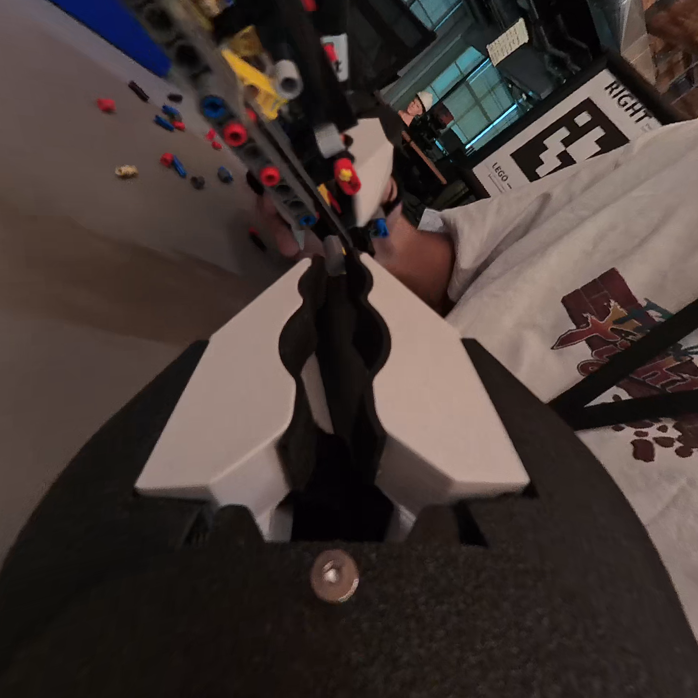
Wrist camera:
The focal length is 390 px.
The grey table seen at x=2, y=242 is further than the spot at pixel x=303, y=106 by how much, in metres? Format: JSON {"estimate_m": 0.028}
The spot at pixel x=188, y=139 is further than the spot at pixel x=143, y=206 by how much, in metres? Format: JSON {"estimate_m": 0.081}
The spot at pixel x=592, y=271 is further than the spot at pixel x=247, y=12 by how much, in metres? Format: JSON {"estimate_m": 0.237}
